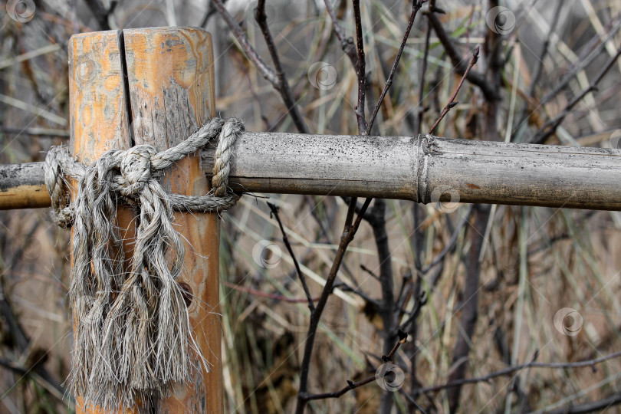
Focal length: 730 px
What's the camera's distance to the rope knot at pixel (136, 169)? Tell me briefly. The rope knot at pixel (136, 169) is at a depth of 18.3 inches.
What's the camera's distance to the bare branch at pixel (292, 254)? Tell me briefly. The bare branch at pixel (292, 254) is at a depth of 22.9 inches.
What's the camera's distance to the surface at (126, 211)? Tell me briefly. The surface at (126, 211) is at a depth of 19.1 inches.
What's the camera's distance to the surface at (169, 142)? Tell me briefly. The surface at (169, 142) is at a depth of 19.0 inches.
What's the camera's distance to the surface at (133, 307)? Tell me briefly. The surface at (133, 307) is at a depth of 18.4 inches.
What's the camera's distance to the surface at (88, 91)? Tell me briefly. The surface at (88, 91) is at a depth of 18.9 inches.
